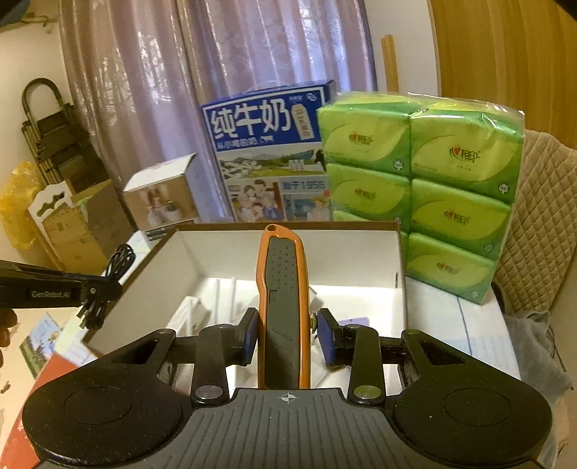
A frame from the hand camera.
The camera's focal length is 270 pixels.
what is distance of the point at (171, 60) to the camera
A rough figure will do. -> 1074 mm
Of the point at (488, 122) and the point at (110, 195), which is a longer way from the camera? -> the point at (110, 195)
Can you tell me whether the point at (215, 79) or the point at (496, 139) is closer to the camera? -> the point at (496, 139)
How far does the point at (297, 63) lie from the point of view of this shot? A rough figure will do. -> 1041 mm
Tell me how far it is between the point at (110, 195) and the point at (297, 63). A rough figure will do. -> 1076 mm
